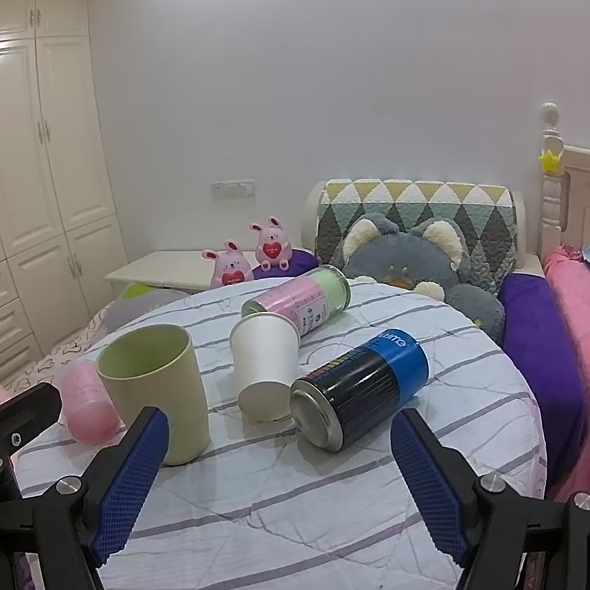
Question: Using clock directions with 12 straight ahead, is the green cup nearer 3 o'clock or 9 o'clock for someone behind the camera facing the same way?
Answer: 9 o'clock

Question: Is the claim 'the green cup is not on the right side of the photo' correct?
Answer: yes

